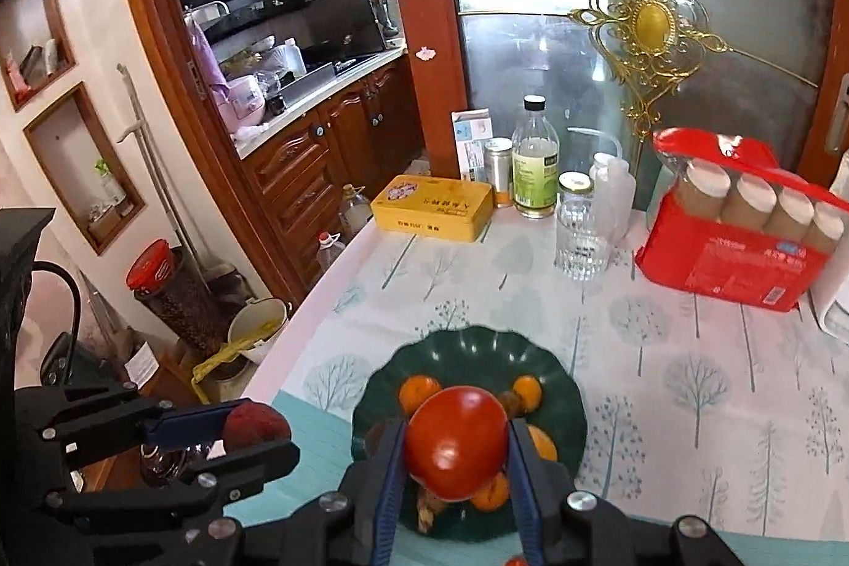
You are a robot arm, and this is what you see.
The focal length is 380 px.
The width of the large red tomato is 1.4 inches.
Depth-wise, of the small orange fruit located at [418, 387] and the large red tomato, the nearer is the large red tomato.
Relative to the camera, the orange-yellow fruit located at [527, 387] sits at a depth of 14.9 inches.
